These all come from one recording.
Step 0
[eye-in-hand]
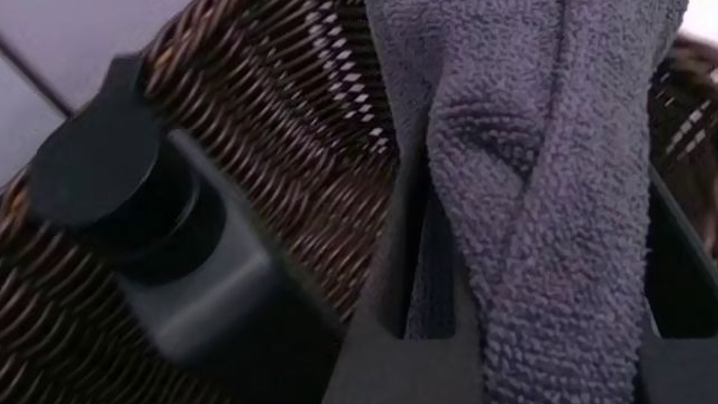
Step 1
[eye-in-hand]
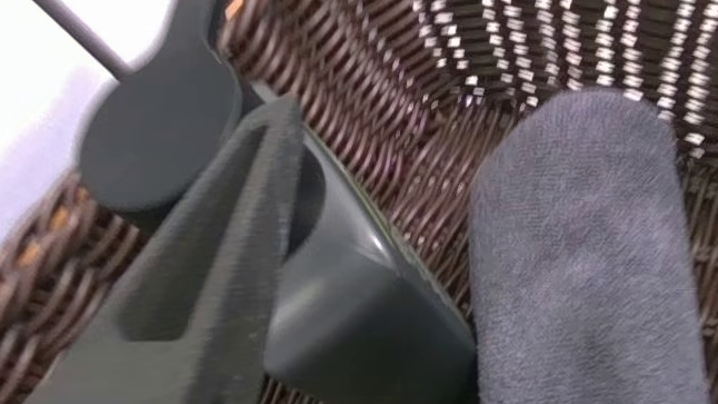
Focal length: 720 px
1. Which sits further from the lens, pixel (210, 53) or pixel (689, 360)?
pixel (689, 360)
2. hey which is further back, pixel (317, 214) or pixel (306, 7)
pixel (306, 7)
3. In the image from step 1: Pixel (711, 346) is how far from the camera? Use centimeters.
20.6
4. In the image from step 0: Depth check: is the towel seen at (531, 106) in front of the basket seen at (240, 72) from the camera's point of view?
yes
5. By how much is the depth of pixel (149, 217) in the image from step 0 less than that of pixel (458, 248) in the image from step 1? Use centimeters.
7.9
